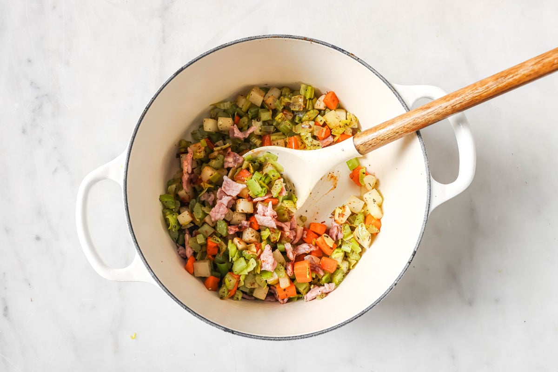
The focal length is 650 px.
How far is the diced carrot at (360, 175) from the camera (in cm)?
61.3
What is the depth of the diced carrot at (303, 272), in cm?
58.3
